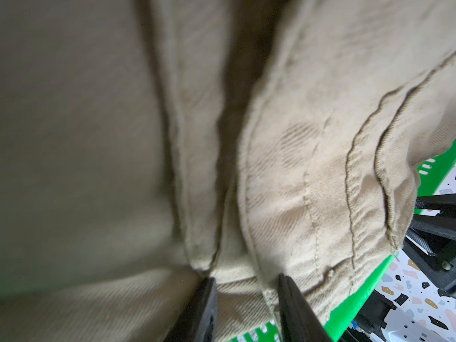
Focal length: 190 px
1. How far to the left or right of where the gripper is pointing is the cloth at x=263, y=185 (millimetres)? Reply in plain English.
6 millimeters to the right, more or less.
2. Gripper-frame vertical error to the cloth (millimetres)? Reply in plain English.
Just 50 millimeters up.
